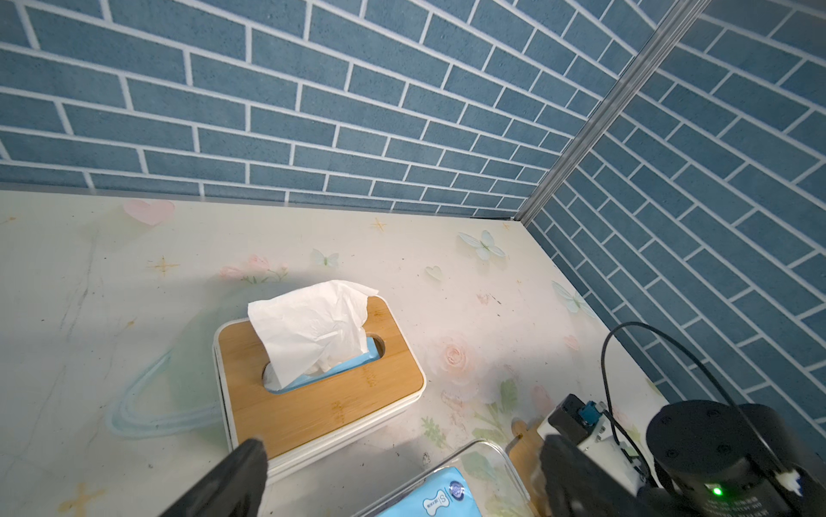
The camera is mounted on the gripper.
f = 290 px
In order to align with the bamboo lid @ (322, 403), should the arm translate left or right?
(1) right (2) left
2
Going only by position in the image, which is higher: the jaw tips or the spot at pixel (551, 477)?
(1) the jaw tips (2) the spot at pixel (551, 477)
1
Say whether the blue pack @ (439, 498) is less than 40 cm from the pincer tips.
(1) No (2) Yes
2
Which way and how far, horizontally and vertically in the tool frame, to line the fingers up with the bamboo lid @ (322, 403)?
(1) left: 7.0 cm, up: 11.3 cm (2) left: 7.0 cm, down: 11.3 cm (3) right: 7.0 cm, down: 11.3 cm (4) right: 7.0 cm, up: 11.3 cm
2
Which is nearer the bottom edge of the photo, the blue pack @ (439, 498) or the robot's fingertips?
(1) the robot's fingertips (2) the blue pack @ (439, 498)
2
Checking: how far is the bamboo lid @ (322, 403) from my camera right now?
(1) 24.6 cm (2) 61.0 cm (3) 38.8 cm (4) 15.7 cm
1
